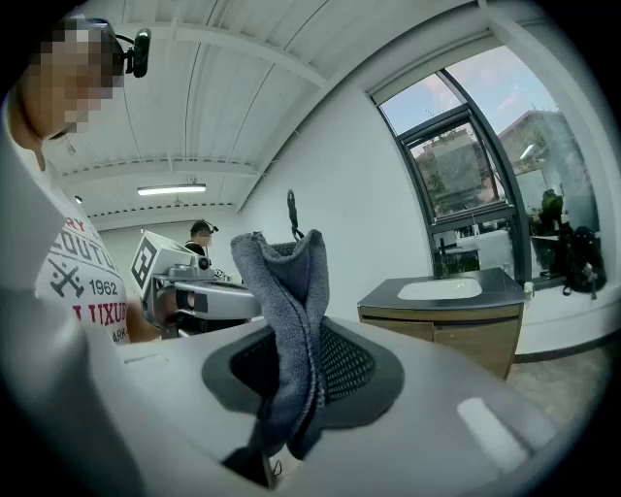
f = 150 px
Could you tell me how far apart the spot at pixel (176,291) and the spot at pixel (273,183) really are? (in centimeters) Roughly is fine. 268 centimeters
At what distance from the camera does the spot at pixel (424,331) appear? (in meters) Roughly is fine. 0.51 meters
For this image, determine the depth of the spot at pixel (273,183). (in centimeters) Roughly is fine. 250 centimeters
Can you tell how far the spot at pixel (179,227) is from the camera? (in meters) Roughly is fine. 3.32 meters
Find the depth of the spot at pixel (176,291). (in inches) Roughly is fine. 5 inches
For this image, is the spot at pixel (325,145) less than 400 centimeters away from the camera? yes
